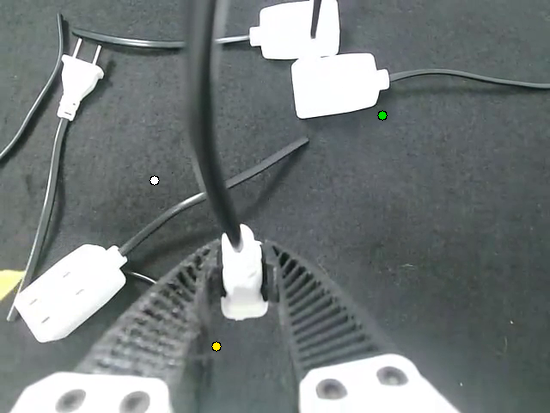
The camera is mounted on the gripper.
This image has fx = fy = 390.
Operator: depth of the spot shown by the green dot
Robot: 23.4 centimeters
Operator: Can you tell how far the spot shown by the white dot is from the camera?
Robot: 23.4 centimeters
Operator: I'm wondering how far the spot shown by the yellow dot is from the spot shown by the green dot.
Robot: 16.2 centimeters
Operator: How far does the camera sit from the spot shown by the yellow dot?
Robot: 20.6 centimeters
